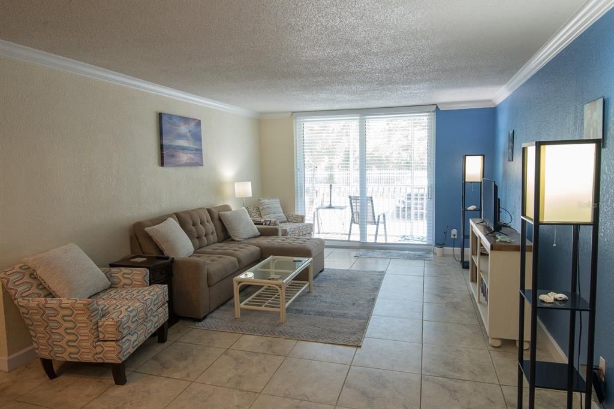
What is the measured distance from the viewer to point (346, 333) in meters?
3.48

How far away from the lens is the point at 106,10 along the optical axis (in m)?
2.35

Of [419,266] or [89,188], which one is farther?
[419,266]

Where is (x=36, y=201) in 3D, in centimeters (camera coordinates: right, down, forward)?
(-212, -2, 321)

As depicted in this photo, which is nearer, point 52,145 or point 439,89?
point 52,145

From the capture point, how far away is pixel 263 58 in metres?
3.44

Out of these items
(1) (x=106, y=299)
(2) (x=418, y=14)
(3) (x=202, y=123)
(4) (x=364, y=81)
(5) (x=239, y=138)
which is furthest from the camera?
(5) (x=239, y=138)

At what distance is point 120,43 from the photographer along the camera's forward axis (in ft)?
9.75

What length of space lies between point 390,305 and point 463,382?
4.81ft

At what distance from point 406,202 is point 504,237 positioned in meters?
3.38

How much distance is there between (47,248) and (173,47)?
6.23 feet

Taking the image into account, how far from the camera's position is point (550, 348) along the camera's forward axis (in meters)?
3.17

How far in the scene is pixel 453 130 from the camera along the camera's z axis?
20.9ft

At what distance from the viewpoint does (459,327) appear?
3584 mm

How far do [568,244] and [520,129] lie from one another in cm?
188

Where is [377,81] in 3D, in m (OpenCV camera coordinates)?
(0.78, -1.36, 4.50)

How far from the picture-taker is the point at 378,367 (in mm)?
2910

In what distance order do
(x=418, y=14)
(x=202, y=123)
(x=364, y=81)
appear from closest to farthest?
1. (x=418, y=14)
2. (x=364, y=81)
3. (x=202, y=123)

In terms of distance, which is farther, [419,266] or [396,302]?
[419,266]

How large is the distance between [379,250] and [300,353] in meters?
3.91

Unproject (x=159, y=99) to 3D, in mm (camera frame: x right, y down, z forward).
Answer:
(-1693, -1209, 4676)

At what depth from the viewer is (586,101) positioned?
256cm

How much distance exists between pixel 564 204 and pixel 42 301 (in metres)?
3.12
